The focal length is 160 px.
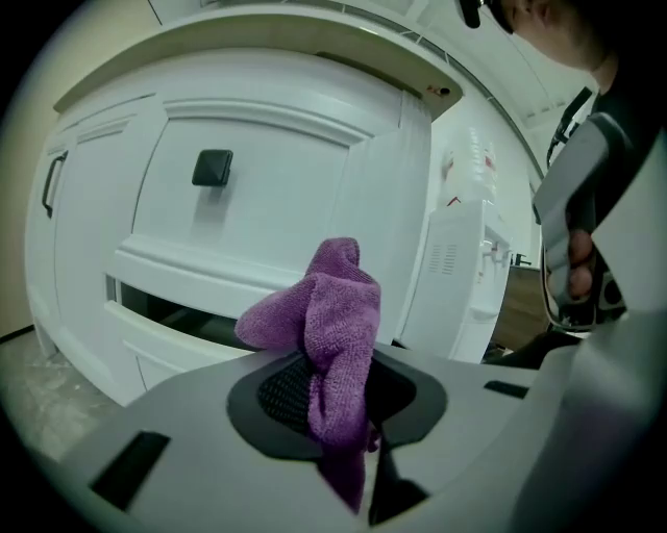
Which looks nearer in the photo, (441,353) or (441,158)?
(441,353)

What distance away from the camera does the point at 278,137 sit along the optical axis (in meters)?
0.111

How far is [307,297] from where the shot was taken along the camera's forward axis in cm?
8.6

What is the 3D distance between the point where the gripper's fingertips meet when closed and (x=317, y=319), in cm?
4.3

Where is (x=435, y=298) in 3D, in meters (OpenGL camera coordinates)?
(0.411, -0.131, -0.568)

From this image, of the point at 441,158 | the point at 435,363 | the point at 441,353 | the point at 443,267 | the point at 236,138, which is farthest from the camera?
the point at 441,158

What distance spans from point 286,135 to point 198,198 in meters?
0.093

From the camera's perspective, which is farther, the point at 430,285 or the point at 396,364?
the point at 430,285

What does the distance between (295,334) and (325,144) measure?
15.6 centimetres

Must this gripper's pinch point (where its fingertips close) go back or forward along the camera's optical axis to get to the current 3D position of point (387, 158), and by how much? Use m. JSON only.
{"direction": "forward", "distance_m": 0.024}

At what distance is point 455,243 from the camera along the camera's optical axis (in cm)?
51.8

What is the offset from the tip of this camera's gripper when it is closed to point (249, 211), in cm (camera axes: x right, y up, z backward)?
(-7.7, 9.8, -0.6)

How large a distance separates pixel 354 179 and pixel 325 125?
59 mm

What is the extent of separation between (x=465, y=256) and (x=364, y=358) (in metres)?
0.611

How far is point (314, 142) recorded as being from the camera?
119mm

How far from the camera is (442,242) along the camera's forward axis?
23.13 inches

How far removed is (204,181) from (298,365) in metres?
0.139

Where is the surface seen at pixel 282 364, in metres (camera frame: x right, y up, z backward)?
(-0.024, -0.048, -0.067)

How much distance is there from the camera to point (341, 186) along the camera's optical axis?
0.129m

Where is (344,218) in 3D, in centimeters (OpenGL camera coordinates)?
(0.9, 4.2, -13.2)

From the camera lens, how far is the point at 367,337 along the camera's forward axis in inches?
2.98

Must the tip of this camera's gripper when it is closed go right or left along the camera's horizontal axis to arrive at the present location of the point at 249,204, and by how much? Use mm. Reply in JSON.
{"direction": "left", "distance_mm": 77}

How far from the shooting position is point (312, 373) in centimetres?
8.2

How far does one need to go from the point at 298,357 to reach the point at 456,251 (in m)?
0.660

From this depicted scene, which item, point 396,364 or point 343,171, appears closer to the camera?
point 396,364

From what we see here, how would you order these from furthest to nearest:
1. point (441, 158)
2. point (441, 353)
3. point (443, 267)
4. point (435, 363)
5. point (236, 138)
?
point (441, 158) > point (443, 267) > point (441, 353) > point (236, 138) > point (435, 363)

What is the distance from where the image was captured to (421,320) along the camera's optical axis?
1.999 ft
